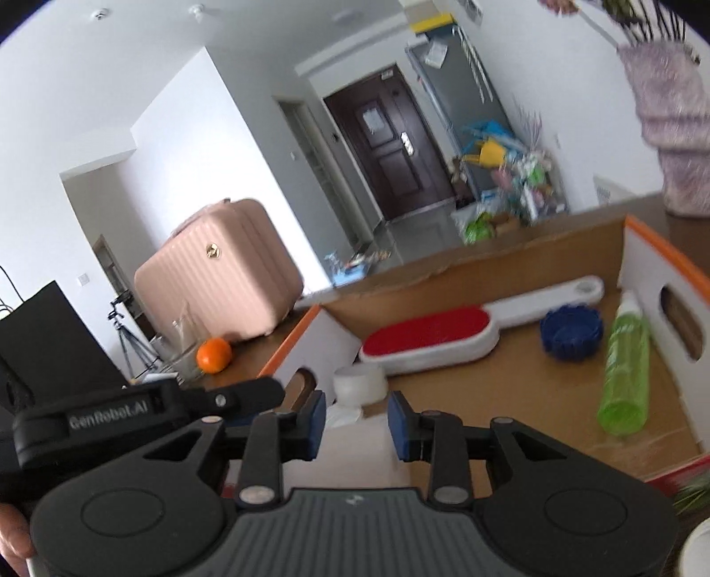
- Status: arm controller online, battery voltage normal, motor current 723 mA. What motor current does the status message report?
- 723 mA
- please estimate depth for the blue jar lid near (571,333)
- Approximately 21 cm.
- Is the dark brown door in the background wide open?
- No, it's closed
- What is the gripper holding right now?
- Nothing
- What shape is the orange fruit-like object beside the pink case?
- Round
- The green bottle near (621,369): more than 6 cm from the lens or not? True or false?
- True.
- Q: distance between the blue jar lid near (571,333) and the green bottle near (621,369)?
- Approximately 6 cm.
